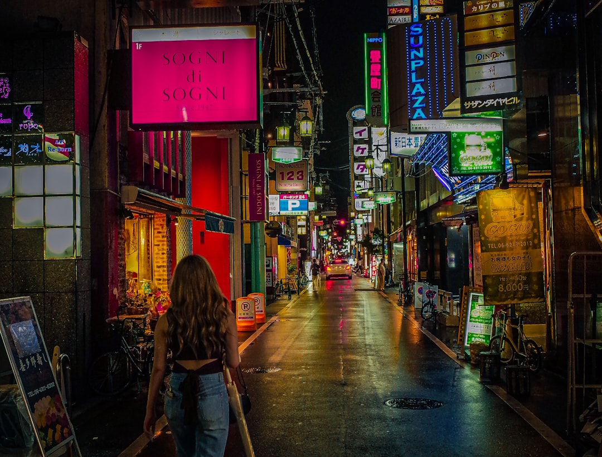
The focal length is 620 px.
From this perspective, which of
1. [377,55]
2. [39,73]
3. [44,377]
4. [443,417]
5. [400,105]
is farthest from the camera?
[377,55]

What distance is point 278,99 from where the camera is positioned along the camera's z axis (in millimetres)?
42500

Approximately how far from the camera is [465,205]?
20906 mm

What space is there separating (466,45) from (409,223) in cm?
2834

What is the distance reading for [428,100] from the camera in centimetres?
1706

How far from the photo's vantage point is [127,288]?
13.8m

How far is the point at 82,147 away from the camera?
10742 mm

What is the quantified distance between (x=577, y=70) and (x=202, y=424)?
6850 millimetres

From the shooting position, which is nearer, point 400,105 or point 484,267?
point 484,267

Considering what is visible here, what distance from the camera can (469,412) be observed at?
9.03 metres

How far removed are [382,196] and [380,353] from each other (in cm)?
2568

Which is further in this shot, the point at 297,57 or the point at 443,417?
the point at 297,57

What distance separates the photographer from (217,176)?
2645 centimetres

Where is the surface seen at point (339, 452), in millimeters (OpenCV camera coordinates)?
(440, 2587, 7160)

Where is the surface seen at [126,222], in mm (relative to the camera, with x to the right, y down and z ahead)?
(-4329, -145, 15430)

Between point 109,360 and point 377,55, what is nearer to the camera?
point 109,360

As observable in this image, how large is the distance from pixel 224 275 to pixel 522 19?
54.0 ft

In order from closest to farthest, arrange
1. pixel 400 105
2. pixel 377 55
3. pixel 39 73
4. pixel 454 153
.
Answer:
pixel 39 73 → pixel 454 153 → pixel 400 105 → pixel 377 55

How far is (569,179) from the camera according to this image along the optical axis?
11555mm

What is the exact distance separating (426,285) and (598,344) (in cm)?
1476

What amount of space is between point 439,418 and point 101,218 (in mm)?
6972

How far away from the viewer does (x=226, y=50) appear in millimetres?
11547

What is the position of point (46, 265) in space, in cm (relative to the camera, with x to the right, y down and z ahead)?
(-424, 62, 1034)
